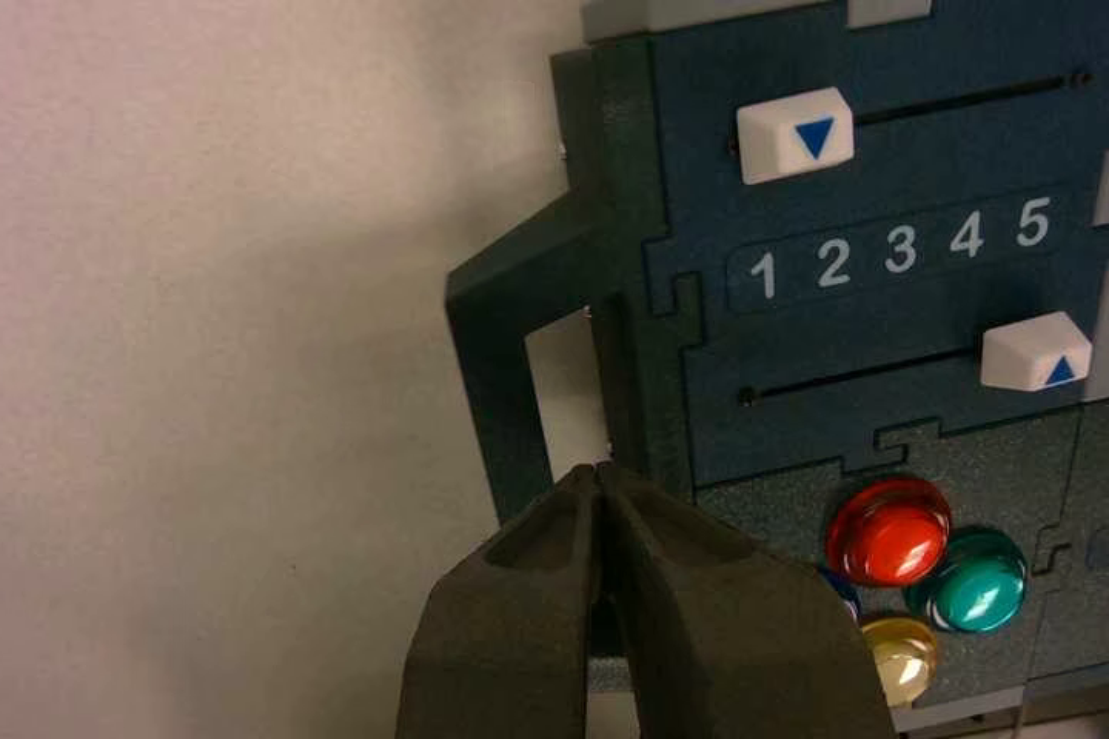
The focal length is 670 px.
> For this image, determine the depth of the switch at (x=792, y=130). Answer in millimeters. Leave out the unit.
113
> Planning a pinch grasp on the switch at (x=792, y=130): how wide is it (millimeters)? Leave out the unit.
19
